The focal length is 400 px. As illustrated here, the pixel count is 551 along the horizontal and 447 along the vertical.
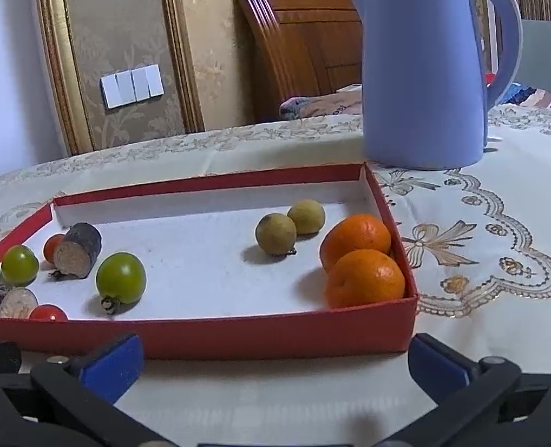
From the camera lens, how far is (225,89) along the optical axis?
4.119ft

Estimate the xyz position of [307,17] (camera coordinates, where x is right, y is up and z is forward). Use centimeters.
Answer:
(11.4, 74.5, 131.5)

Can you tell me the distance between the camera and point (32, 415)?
2.86 inches

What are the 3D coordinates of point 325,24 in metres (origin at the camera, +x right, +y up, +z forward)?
(0.184, 0.744, 1.366)

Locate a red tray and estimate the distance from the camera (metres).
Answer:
(190, 340), 0.190 metres

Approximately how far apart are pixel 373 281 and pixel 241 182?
0.194 meters

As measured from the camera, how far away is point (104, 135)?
100.1 centimetres

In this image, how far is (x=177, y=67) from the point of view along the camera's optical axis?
1087 millimetres

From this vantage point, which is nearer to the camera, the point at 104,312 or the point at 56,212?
the point at 104,312

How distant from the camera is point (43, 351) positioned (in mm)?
210

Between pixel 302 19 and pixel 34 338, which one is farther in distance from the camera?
pixel 302 19

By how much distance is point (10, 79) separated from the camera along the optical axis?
85.4cm

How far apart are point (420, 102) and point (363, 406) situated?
331 millimetres

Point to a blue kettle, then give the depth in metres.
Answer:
(427, 68), 0.378 metres

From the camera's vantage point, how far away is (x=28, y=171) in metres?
0.700

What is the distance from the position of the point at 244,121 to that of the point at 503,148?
100.6cm

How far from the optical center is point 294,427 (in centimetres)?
15.7

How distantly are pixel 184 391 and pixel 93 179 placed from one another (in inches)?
17.38

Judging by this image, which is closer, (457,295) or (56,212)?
(457,295)
